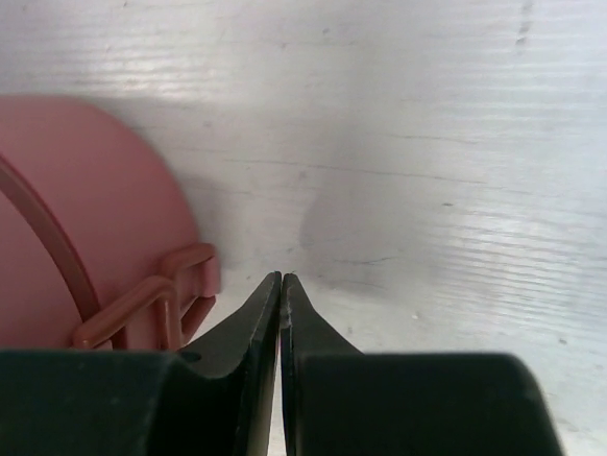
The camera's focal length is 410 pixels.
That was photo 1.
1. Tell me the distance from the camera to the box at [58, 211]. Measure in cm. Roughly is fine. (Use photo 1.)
Maybe 12 centimetres.
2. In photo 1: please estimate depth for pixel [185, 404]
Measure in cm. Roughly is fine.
About 4 centimetres.
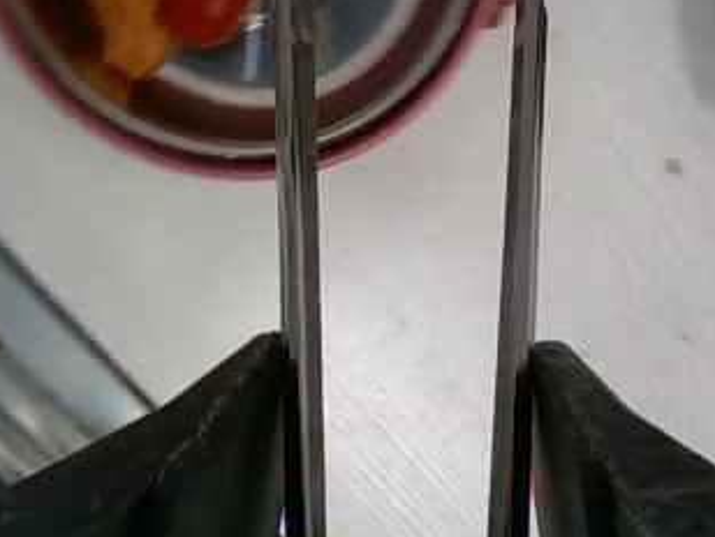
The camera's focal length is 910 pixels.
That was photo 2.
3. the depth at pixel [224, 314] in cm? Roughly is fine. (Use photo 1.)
That's 19 centimetres.
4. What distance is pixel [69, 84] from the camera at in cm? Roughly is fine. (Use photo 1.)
Roughly 18 centimetres from the viewpoint.
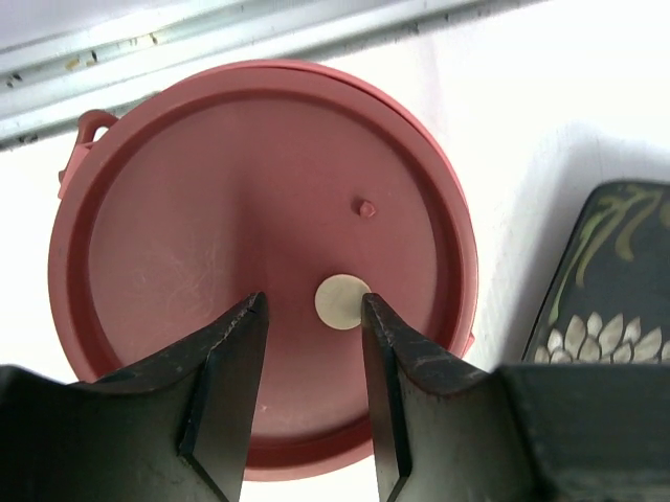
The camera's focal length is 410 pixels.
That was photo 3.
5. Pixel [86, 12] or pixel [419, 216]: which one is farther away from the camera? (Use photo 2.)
That would be pixel [419, 216].
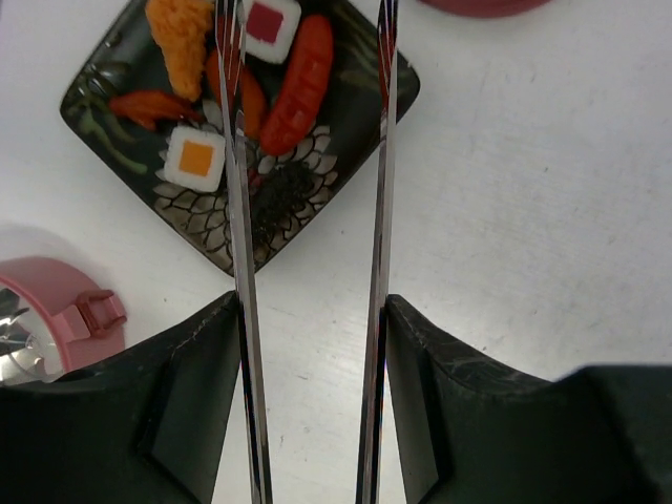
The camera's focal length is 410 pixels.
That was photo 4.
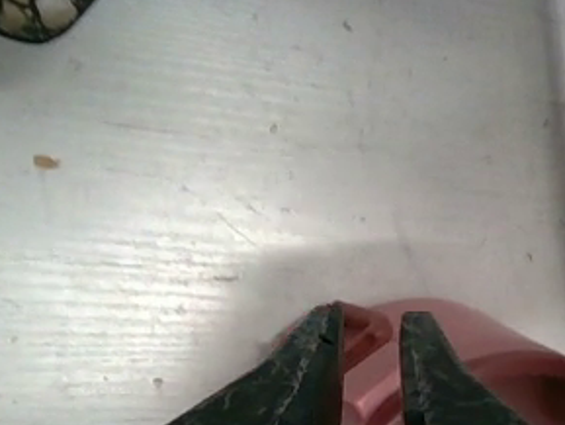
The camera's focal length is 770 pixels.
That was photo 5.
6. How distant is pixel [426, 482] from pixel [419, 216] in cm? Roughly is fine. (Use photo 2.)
I get 11 centimetres.
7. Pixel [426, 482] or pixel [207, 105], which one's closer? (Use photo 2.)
Pixel [207, 105] is the nearer one.
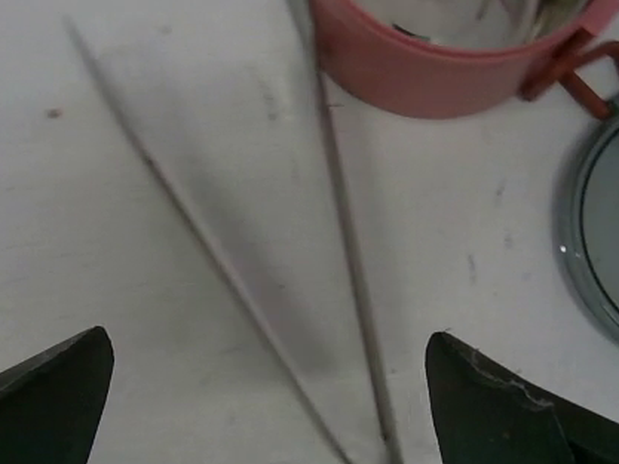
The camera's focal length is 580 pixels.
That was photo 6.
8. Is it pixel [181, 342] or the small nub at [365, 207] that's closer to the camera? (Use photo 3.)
Looks like pixel [181, 342].
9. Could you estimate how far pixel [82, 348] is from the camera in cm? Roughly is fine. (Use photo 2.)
Roughly 35 centimetres.
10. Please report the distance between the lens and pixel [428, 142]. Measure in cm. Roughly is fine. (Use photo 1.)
15 centimetres, roughly.
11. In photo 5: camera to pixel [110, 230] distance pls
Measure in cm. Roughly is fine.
That's 25 centimetres.
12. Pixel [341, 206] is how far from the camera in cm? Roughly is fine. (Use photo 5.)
Depth: 28 centimetres.
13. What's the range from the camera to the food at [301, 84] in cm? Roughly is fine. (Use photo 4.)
27 centimetres from the camera.
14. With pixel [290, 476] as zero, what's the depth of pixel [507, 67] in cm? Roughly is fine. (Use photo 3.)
Depth difference is 4 centimetres.
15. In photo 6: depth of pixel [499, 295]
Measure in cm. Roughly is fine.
Its depth is about 29 centimetres.
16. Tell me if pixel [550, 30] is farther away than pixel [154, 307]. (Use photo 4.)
No
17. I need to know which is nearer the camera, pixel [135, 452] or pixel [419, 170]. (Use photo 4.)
Pixel [135, 452] is closer to the camera.
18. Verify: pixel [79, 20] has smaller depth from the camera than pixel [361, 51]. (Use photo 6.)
No
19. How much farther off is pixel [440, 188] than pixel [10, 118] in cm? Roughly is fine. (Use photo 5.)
Something like 5 centimetres.
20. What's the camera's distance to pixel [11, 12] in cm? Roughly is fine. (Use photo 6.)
Its depth is about 31 centimetres.
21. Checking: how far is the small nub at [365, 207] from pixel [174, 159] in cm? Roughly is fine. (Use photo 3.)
Around 7 centimetres.
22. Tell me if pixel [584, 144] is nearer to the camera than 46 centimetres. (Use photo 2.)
Yes
